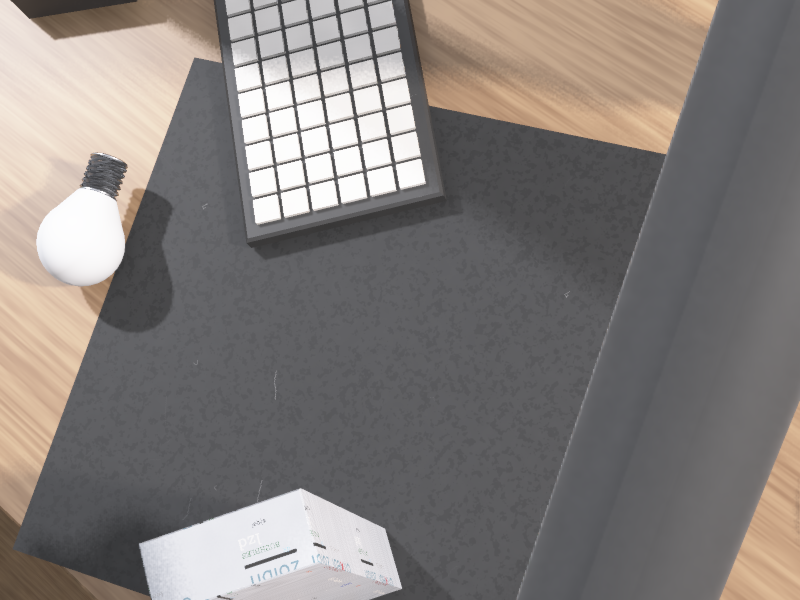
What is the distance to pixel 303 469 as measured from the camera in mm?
803

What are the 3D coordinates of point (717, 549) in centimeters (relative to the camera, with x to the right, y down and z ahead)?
(8.6, 6.8, 35.8)

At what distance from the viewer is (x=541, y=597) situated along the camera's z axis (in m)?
0.38

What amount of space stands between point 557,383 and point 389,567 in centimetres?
14.6

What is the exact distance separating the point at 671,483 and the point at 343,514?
0.36 metres

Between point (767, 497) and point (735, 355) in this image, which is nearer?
point (735, 355)

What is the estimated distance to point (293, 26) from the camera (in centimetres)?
87.4

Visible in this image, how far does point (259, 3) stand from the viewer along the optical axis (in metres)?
0.88

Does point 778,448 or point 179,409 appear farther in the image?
point 179,409

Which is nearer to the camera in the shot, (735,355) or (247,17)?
(735,355)

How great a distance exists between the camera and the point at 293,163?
84.3cm

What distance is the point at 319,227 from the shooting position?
0.84m

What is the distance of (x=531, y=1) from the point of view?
85.6 cm

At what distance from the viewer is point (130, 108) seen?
90.2cm

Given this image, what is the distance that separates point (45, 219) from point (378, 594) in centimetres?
31.5

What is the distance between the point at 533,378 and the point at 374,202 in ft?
0.49

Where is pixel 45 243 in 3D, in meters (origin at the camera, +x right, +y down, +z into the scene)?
(-0.222, -0.035, 0.828)
